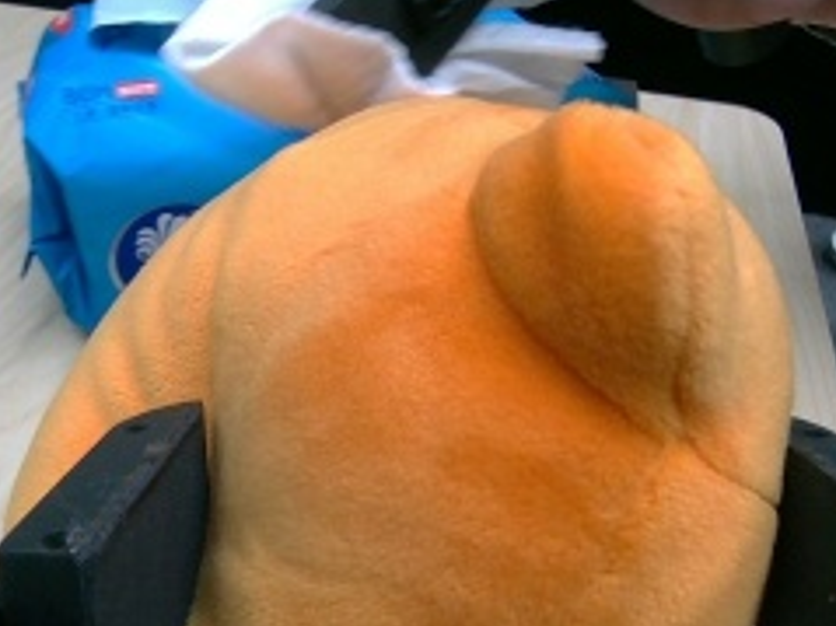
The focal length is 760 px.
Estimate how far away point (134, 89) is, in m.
0.214
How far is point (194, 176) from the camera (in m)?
0.214
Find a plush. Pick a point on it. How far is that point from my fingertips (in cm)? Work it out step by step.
Where the fingertips would meet: pixel (459, 452), depth ≈ 11.4 cm
Plush: pixel (442, 491), depth ≈ 7.0 cm
Ahead = object depth - fingertip depth = 7.0 - 11.4 = -4.4 cm
Right of the fingertips ≈ -0.5 cm
Down from the fingertips ≈ 0.1 cm
Total distance = √(ahead² + right² + down²) = √((-4.4)² + (-0.5)² + 0.1²) = 4.4 cm
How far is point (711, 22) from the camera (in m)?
0.195
